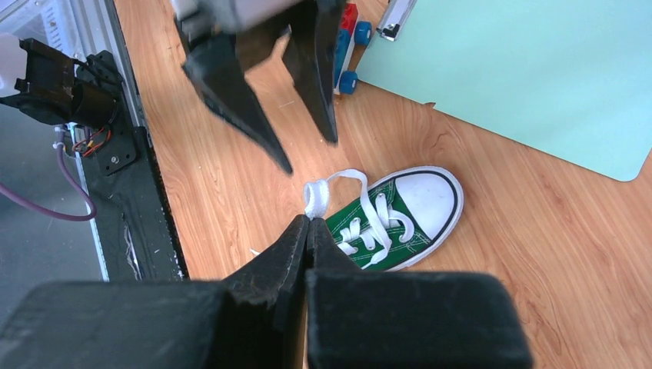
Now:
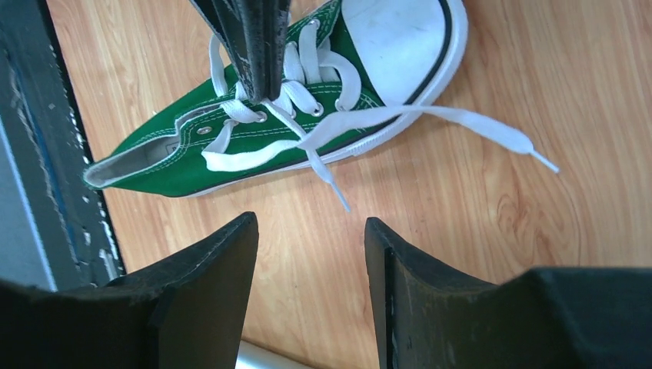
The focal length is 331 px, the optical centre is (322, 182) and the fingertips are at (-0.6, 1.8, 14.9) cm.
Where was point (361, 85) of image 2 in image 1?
[414, 227]
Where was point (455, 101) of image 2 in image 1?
[460, 229]
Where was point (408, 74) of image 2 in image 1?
[438, 220]
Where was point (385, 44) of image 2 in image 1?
[424, 205]
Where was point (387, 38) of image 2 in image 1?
[425, 202]
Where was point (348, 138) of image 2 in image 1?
[406, 257]
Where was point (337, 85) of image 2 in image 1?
[400, 228]
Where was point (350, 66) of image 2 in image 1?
[407, 217]
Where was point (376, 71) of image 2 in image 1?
[421, 219]
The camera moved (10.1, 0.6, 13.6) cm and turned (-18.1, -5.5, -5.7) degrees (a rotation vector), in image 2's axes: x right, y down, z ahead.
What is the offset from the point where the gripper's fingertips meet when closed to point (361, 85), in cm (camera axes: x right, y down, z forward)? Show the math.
In image 1: (414, 227)
Lens distortion: small
Corrected for the turn = (414, 227) rotated by (18.1, 5.5, 5.7) degrees = (450, 132)
Parallax in x = 450 - 361 = 89 px
Pixels from centre = 450 - 322 = 128 px
Depth = (focal length * move right - pixels from centre * move ahead) / parallax = (331 * 10.1 - 128 * 13.6) / 89 = (3343.1 - 1740.8) / 89 = 1602.3 / 89 = 18.0 cm
Right of the camera = (x - centre x) * depth / focal length = (361 - 322) * 18.0 / 331 = 2.1 cm
Down from the camera = (y - centre y) * depth / focal length = (85 - 182) * 18.0 / 331 = -5.3 cm
Offset = (right, down, depth) - fingertips = (2.1, -5.3, 18.0) - (-0.6, 1.8, 14.9) = (2.7, -7.1, 3.1) cm
Between the fingers? no
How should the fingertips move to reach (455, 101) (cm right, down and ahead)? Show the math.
In image 1: (460, 229)
Lens distortion: small
Corrected for the turn = (460, 229) rotated by (18.1, 5.5, 5.7) degrees = (499, 139)
Parallax in x = 499 - 455 = 44 px
Pixels from centre = 499 - 322 = 177 px
Depth = (focal length * move right - pixels from centre * move ahead) / parallax = (331 * 10.1 - 177 * 13.6) / 44 = (3343.1 - 2407.2) / 44 = 935.9 / 44 = 21.3 cm
Right of the camera = (x - centre x) * depth / focal length = (455 - 322) * 21.3 / 331 = 8.6 cm
Down from the camera = (y - centre y) * depth / focal length = (101 - 182) * 21.3 / 331 = -5.2 cm
Offset = (right, down, depth) - fingertips = (8.6, -5.2, 21.3) - (-0.6, 1.8, 14.9) = (9.2, -7.0, 6.4) cm
Between the fingers? no
